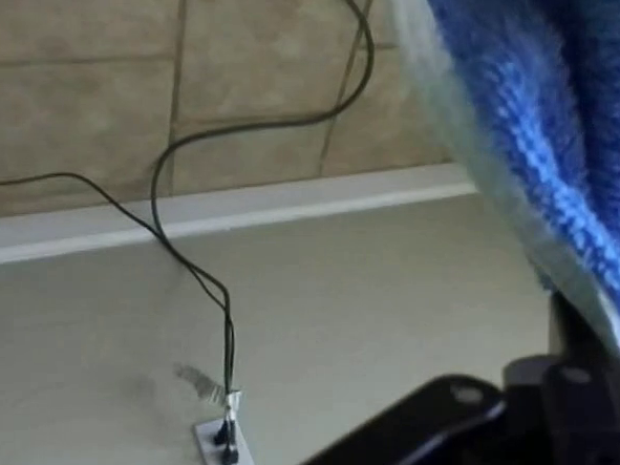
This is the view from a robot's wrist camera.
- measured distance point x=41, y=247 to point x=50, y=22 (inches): 18
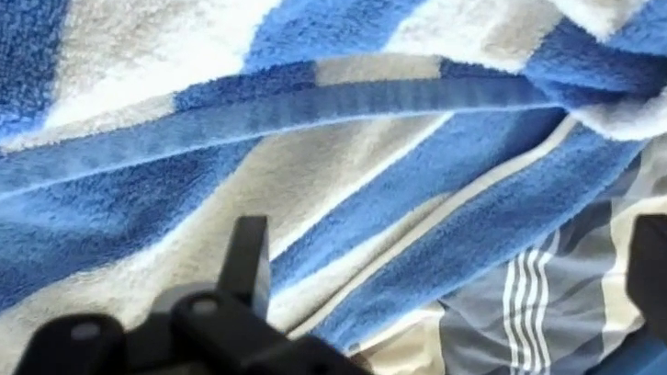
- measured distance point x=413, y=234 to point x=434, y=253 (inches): 1
